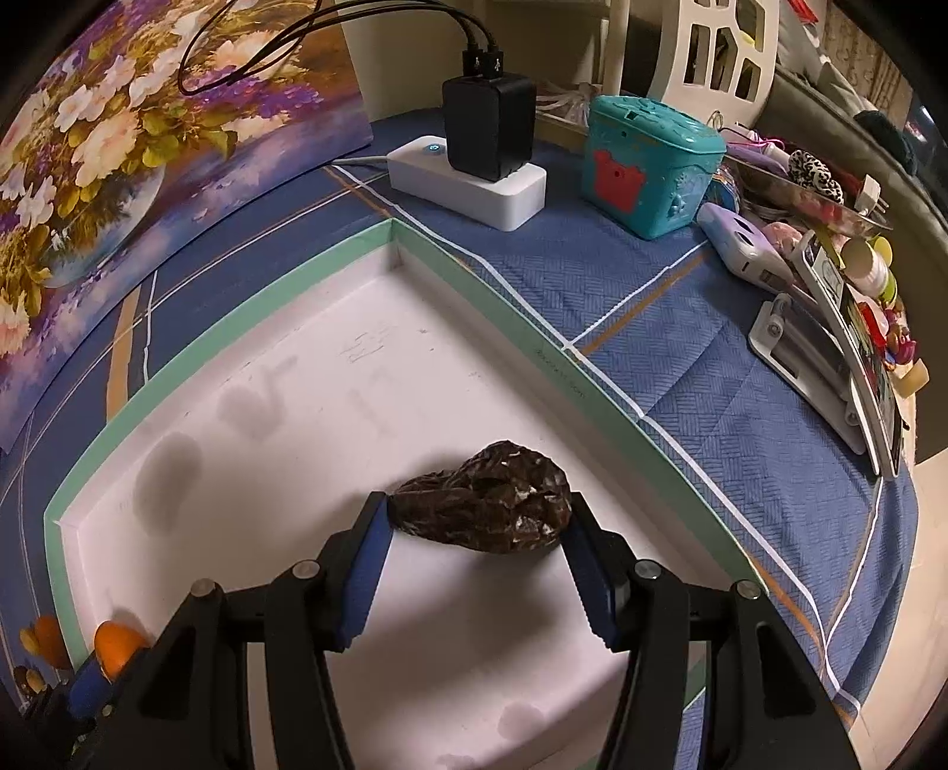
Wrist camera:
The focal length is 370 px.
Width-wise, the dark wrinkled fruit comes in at 2.8 centimeters.
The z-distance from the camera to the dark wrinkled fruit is 9.4 centimeters.
